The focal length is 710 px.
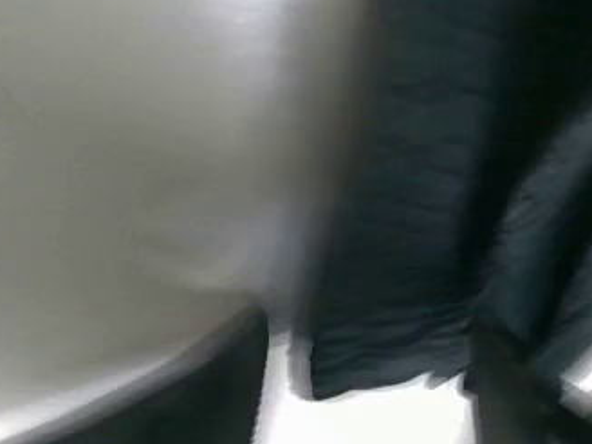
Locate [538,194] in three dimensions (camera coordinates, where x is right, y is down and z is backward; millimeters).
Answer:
(51, -6, -145)

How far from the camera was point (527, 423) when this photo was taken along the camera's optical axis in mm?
83

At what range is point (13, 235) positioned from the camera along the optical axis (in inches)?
4.10

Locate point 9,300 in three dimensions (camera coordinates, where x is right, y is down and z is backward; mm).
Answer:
(-42, 12, -112)

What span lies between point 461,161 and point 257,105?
0.046 meters

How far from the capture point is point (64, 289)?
117 millimetres

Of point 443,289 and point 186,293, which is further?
point 443,289

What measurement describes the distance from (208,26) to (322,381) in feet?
0.366

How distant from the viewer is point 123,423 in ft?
0.287

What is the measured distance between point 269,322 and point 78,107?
7.1 centimetres

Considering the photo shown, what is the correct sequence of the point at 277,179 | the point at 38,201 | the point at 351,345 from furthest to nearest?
the point at 351,345 → the point at 277,179 → the point at 38,201

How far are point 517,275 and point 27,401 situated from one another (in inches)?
4.23

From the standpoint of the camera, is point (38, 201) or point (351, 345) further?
point (351, 345)

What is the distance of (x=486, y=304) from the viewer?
169mm

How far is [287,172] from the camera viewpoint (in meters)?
0.123

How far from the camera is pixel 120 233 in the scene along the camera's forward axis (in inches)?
4.50

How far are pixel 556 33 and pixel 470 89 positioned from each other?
1.8 centimetres

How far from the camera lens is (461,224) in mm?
147

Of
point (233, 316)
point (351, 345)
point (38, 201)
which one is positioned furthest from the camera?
point (351, 345)

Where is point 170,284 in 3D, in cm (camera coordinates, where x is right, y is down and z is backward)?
(-2.2, 1.1, -12.9)

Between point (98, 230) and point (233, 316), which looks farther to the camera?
point (233, 316)

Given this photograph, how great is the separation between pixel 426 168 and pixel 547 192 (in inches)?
1.26

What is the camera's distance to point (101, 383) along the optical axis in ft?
0.456
